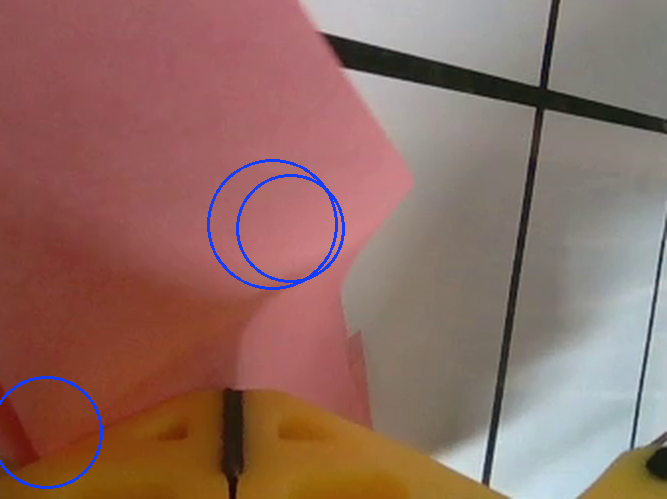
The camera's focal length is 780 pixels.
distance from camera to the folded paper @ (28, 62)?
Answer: The z-distance from the camera to the folded paper @ (28, 62) is 7.2cm.
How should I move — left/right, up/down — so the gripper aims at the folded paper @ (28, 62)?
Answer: To point right at the folded paper @ (28, 62), I need to shift 1.9cm left and 4.7cm up.
